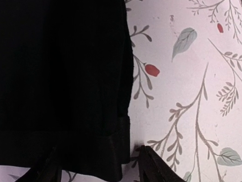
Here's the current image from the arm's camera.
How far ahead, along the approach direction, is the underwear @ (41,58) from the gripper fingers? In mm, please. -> 42 mm.
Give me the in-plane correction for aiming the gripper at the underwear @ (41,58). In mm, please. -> 44 mm to the left / 50 mm up.
